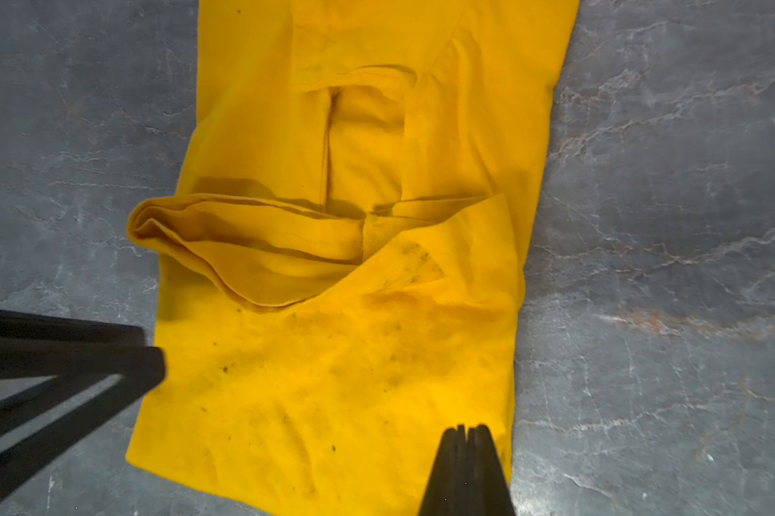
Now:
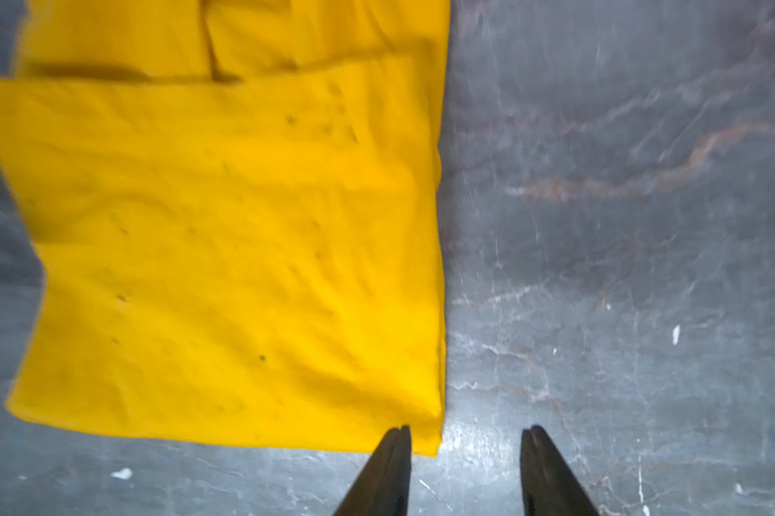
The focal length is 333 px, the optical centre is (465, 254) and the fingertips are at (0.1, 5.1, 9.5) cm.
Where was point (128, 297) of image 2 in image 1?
[231, 369]
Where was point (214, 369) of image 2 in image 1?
[292, 447]
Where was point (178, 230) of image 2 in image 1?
[284, 315]
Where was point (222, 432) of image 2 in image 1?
[295, 511]
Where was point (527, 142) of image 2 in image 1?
[625, 270]
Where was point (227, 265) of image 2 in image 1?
[319, 352]
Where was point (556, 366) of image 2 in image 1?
[645, 513]
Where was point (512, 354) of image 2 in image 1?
[596, 490]
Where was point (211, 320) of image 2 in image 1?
[295, 401]
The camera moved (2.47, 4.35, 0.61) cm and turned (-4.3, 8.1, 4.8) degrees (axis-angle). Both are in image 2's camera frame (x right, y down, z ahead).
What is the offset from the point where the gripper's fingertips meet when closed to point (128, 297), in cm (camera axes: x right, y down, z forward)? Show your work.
Match in image 1: (231, 369)
Lens distortion: small
Without the rotation = (231, 369) rotated by (4.3, -8.1, -4.8) degrees = (171, 376)
Shift in y = 376 - 297 = 79 px
Pixels from centre = 376 - 254 = 122 px
Depth = (focal length * move down - pixels from centre * move ahead) / shift = (333 * 4.35 - 122 * 0.61) / 79 = (1448.55 - 74.42) / 79 = 1374.13 / 79 = 17.4 cm
Right of the camera ≈ -17.6 cm
Down from the camera ≈ 2.1 cm
From the fingertips = (right, down, depth) - fingertips = (-17.6, 2.1, 17.4) - (0.1, 5.1, 9.5) = (-17.7, -3.0, 7.9) cm
Is that point where the fingertips would close? no
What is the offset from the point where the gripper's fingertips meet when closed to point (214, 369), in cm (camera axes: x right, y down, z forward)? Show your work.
Match in image 1: (292, 447)
Lens distortion: small
Without the rotation = (292, 447) rotated by (4.3, -8.1, -4.8) degrees = (254, 445)
Shift in y = 445 - 369 = 76 px
Pixels from centre = 445 - 254 = 191 px
Depth = (focal length * move down - pixels from centre * move ahead) / shift = (333 * 4.35 - 191 * 0.61) / 76 = (1448.55 - 116.51) / 76 = 1332.04 / 76 = 17.5 cm
Right of the camera ≈ -13.2 cm
Down from the camera ≈ 5.6 cm
From the fingertips = (right, down, depth) - fingertips = (-13.2, 5.6, 17.5) - (0.1, 5.1, 9.5) = (-13.3, 0.5, 8.0) cm
Is that point where the fingertips would close? no
